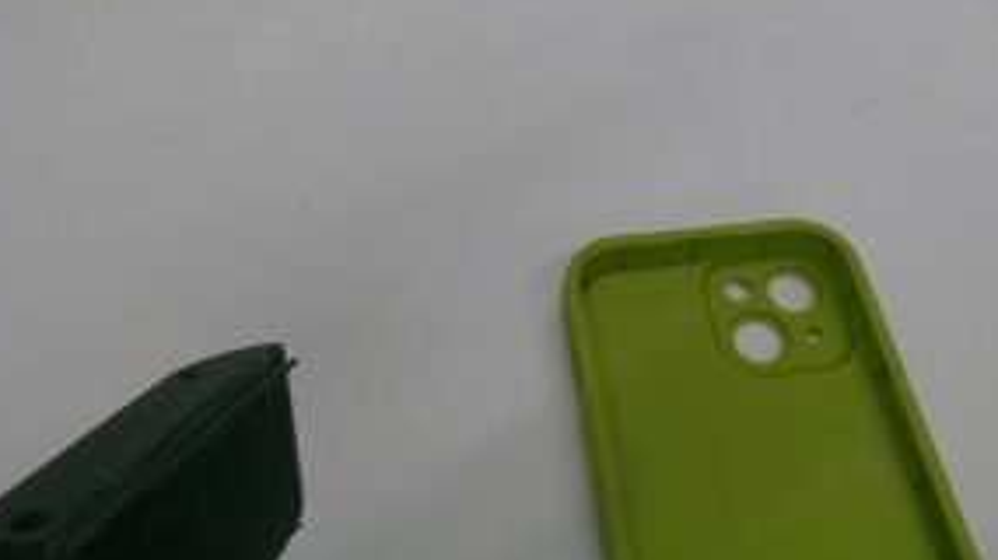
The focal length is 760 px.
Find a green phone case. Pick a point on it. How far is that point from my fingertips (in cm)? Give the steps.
Where the fingertips would meet: pixel (651, 370), depth ~ 11.4 cm
Green phone case: pixel (796, 481), depth ~ 17.2 cm
Ahead = object depth - fingertip depth = 17.2 - 11.4 = 5.8 cm
Right of the fingertips ~ 3.8 cm
Down from the fingertips ~ 2.9 cm
Distance = sqrt(ahead**2 + right**2 + down**2) = sqrt(5.8**2 + 3.8**2 + 2.9**2) = 7.5 cm
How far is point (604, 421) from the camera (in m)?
0.17
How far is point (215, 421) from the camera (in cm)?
7.4
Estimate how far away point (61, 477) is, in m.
0.06
